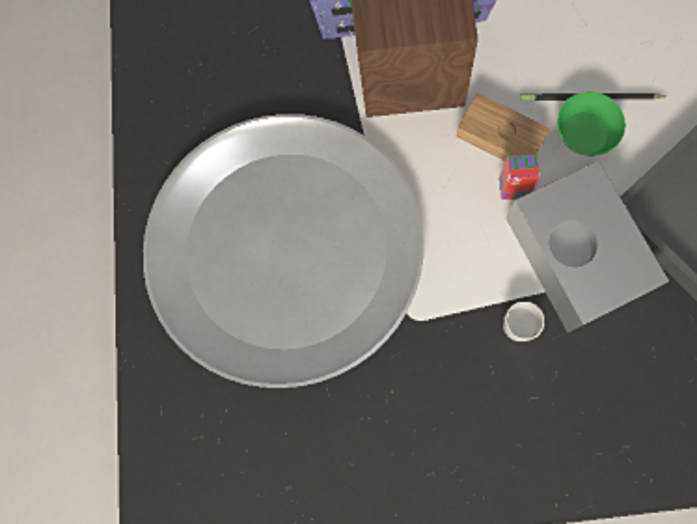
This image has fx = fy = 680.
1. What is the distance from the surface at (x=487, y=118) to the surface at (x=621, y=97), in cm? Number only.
14
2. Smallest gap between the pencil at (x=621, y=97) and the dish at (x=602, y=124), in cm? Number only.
1
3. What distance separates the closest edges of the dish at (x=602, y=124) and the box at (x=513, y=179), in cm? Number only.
4
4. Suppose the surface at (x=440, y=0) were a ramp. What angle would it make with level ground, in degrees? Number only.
0
